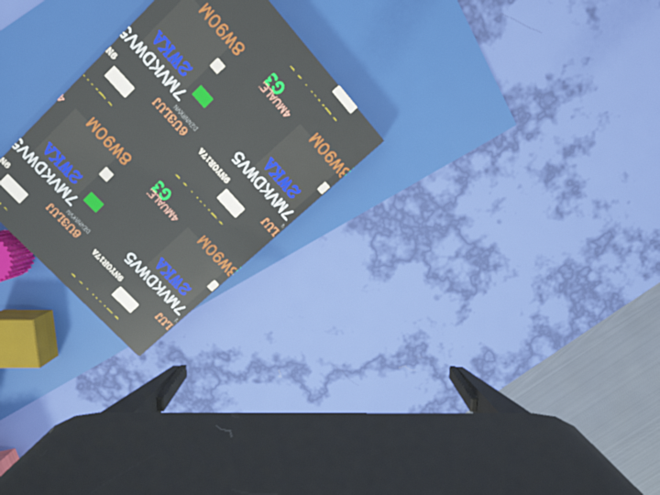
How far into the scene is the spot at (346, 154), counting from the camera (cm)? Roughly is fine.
24
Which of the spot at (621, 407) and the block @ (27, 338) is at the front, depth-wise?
block @ (27, 338)
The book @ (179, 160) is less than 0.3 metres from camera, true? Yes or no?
yes
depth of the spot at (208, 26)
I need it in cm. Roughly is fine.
23
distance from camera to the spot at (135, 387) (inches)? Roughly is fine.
11
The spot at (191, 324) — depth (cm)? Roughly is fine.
28
